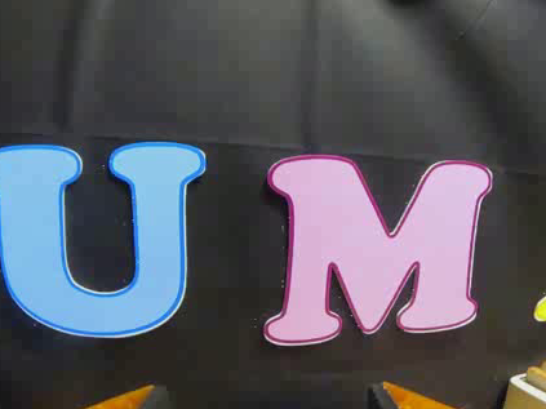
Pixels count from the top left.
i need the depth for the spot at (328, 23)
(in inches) 21.6 in
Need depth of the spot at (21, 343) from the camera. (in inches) 19.9 in
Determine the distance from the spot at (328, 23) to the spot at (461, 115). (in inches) 9.8 in
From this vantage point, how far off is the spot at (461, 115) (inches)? 21.9 in
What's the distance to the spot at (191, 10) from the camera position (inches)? 20.8 in
